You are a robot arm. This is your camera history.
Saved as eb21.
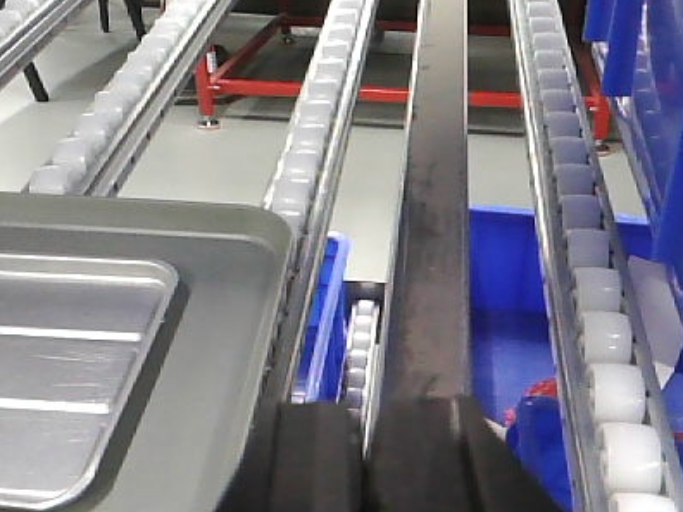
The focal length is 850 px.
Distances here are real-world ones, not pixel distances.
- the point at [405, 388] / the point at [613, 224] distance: 7.6 inches
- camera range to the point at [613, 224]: 19.0 inches
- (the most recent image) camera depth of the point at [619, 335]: 15.6 inches
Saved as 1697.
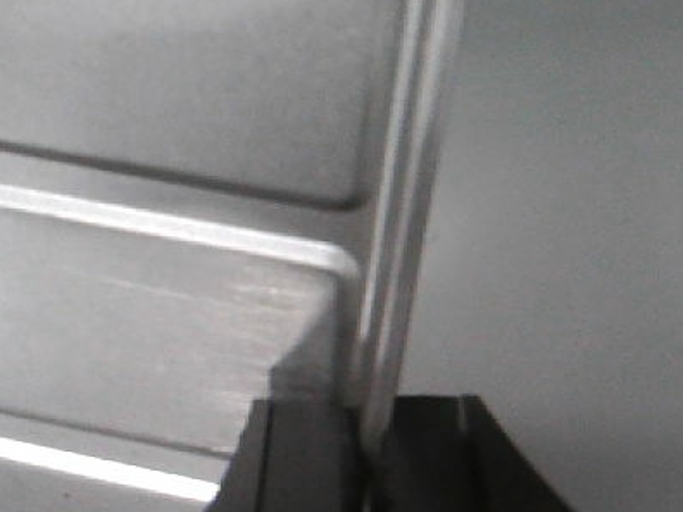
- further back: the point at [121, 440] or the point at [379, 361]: the point at [121, 440]
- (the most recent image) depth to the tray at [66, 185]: 4.8 inches
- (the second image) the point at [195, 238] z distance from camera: 4.8 inches
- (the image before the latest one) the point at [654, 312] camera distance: 17.9 inches
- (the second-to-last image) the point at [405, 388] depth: 14.1 inches
